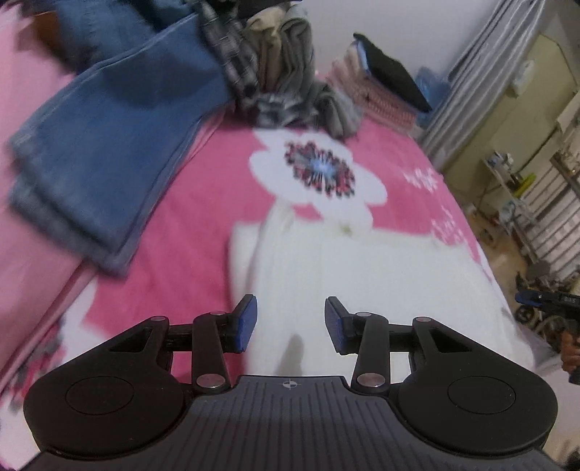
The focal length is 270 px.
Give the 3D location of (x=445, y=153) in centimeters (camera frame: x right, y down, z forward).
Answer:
(102.9, -57.0, 153.5)

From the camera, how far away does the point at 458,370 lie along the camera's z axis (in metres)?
0.058

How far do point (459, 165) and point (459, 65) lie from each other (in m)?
0.745

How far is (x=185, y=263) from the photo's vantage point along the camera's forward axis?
23.2 cm

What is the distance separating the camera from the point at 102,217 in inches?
6.75

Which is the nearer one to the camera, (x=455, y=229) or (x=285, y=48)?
(x=285, y=48)

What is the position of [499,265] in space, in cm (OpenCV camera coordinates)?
(173.0, 22.0, 175.9)

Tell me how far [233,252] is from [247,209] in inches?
3.17

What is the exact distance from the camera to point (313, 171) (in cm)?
41.4

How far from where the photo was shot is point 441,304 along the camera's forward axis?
1.102 feet

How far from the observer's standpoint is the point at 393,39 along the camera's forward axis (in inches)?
49.70

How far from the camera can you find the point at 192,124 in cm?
29.6

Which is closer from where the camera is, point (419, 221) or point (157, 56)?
point (157, 56)

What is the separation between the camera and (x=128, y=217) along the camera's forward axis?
0.199 meters

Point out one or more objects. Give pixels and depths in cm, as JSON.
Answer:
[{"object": "soft pink blanket", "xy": [189, 225], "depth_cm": 25.8}]

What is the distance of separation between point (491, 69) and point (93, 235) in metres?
1.929

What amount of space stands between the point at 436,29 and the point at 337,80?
123.5 centimetres

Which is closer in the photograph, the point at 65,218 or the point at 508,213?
the point at 65,218
